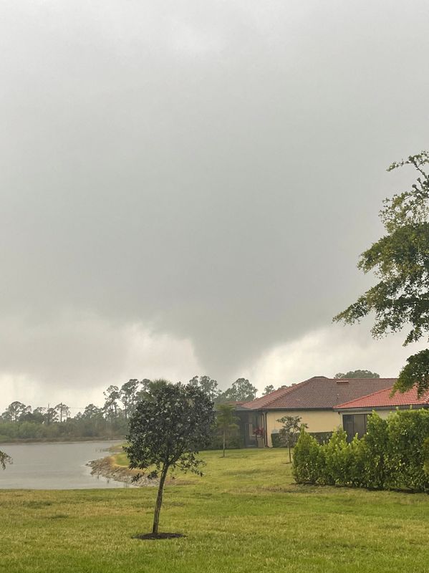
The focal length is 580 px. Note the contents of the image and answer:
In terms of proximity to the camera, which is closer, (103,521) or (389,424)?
(103,521)

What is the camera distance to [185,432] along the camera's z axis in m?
16.0

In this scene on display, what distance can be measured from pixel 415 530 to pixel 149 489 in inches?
725

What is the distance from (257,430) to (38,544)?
50986 millimetres

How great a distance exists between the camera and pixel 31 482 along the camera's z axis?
43.8 meters

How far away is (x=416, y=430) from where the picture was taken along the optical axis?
986 inches

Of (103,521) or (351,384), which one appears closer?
(103,521)

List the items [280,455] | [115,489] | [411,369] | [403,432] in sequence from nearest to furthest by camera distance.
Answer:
1. [411,369]
2. [403,432]
3. [115,489]
4. [280,455]

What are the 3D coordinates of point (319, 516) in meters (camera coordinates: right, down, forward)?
(3.42, 7.50, 18.89)

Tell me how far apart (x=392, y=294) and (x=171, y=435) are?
7.50 m

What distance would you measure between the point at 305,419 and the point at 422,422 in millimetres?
35464

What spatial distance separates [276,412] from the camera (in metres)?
60.3

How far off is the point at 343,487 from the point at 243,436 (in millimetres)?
39984

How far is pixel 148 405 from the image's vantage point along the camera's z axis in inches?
658

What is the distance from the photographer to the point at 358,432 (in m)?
42.7

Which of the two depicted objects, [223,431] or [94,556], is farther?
[223,431]

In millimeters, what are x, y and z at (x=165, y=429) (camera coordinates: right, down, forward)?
(-1347, 3952, 15984)

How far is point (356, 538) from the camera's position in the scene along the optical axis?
47.8 ft

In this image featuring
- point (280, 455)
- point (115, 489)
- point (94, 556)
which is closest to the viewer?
point (94, 556)

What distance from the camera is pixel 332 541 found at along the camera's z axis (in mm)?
14219

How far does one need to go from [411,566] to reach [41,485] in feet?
112

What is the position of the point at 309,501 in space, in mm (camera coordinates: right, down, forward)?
(3824, 8677, 23375)

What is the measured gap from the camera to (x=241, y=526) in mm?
16859
